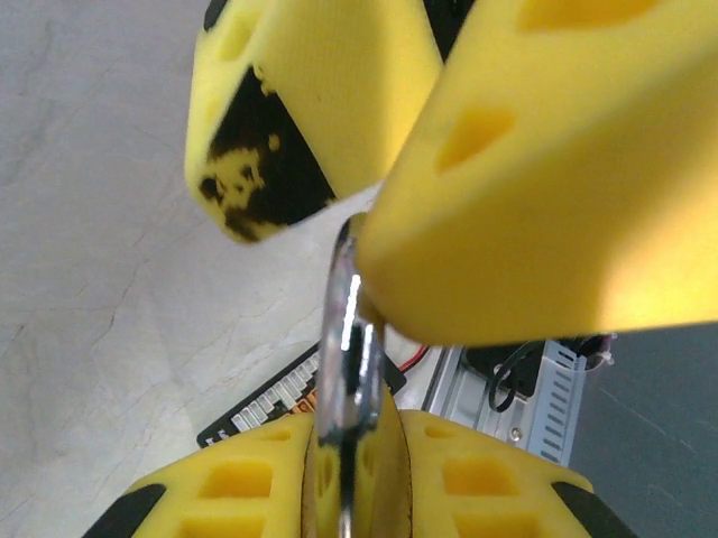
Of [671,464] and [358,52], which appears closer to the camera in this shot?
[358,52]

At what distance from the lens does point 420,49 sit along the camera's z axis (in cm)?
8.1

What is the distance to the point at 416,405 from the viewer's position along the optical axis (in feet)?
1.154

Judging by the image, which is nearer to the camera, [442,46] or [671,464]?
[442,46]

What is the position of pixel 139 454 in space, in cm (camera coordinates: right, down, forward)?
(-13.8, 11.9, 28.2)

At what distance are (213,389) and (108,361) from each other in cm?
7.3

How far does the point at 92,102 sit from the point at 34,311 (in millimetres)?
194

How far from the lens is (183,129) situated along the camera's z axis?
0.397m

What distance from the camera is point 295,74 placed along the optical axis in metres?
0.065

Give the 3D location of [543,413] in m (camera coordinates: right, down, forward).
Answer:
(0.167, 0.125, 0.383)

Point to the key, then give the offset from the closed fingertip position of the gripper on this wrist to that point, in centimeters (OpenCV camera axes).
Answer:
(342, 359), offset (-0.2, -2.5, -4.0)

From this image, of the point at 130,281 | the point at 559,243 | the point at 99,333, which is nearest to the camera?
the point at 559,243

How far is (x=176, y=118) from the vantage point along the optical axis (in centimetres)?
40.1

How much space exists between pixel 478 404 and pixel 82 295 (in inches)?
12.54

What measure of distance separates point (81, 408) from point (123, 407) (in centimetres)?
2.5

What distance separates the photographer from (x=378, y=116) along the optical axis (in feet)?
0.260

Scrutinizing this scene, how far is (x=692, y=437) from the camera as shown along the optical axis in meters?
0.417

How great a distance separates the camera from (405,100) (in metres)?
0.083
